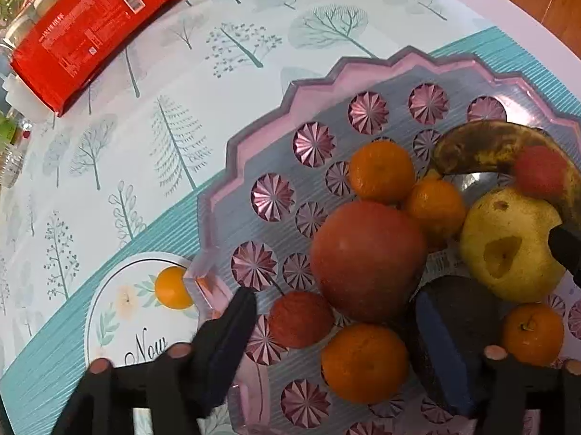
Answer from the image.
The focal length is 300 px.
Input: If the image were mirrored left to right before planning, on which side, right or left, would the small orange near (172, 289) appear?
Output: Right
Input: If the blurred red fruit near (540, 171) were spun around to face directly away from the small dark red fruit near (300, 320), which side of the picture would it be facing, left or right?
Output: Right
Input: Which side of the frame, left or right, is free of the blurred red fruit near (540, 171)?
Output: Left
Input: To move the brown banana near (490, 147) off the picture by the shortest route, should it be slid left or right?
Output: Right
Input: Placing cropped thumbnails of the small orange near (172, 289) and the big red apple near (367, 260) side by side in their original left-to-right order, which would be at the right end, the big red apple near (367, 260) or the small orange near (172, 289)?
Output: The big red apple
Input: Would tapping the brown banana near (490, 147) from the right move it closer to the middle of the image?
Output: Yes
